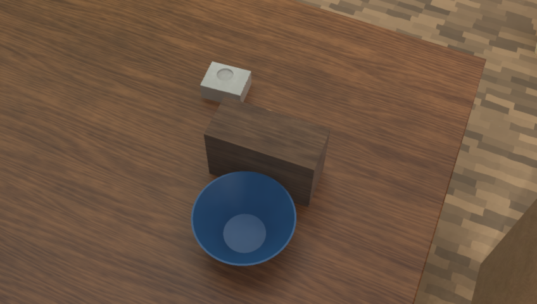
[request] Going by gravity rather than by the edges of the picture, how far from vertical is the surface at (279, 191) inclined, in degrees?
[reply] About 36°.
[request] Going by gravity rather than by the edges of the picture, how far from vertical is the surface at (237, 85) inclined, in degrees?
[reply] About 90°.
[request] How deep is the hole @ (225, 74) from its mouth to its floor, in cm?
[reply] About 0.5 centimetres.
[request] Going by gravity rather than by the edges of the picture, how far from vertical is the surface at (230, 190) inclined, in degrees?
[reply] About 36°.
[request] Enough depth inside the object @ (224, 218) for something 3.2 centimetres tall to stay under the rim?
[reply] Yep.
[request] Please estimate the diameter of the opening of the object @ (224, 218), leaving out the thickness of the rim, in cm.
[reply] About 14.0 centimetres.
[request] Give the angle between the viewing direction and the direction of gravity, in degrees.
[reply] About 34°.
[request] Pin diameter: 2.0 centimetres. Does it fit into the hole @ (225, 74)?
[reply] Yep.
